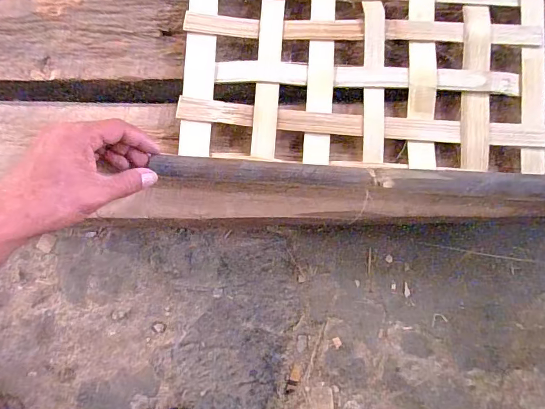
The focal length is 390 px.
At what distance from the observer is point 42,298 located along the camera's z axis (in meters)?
0.426

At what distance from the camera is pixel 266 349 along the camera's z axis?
1.332 feet

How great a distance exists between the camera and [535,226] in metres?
0.393

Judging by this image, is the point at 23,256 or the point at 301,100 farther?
the point at 23,256

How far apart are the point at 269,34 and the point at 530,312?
0.397 metres

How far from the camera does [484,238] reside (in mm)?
401

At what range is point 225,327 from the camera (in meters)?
0.411

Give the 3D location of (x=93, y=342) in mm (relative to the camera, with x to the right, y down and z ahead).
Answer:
(-188, 145, 417)

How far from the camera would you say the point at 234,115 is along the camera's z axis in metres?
0.370

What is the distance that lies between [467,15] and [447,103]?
0.096m

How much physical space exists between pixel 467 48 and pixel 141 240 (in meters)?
0.387

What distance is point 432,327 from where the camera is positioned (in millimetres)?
406

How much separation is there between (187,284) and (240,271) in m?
0.059

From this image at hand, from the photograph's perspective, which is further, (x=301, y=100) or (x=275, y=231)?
(x=275, y=231)

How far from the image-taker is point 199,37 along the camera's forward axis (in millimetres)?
384

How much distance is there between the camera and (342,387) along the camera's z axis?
40.8cm

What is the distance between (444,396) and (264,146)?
1.027 ft

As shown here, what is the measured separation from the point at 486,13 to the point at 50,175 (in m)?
0.428

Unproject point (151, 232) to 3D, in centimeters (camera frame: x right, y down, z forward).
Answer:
(-13.0, 3.0, 42.3)

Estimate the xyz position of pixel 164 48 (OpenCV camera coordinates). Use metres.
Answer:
(-0.112, -0.161, 0.402)
